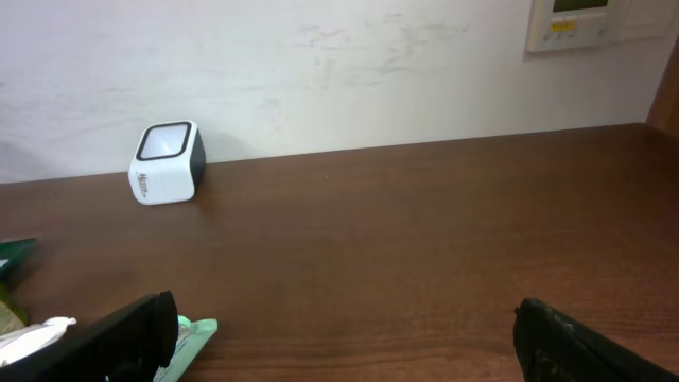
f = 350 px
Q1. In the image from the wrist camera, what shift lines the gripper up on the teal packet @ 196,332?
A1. The in-plane displacement between the gripper axis and the teal packet @ 196,332 amounts to 11.6 cm left and 15.4 cm down.

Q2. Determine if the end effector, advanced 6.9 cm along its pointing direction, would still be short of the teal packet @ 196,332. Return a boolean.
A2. true

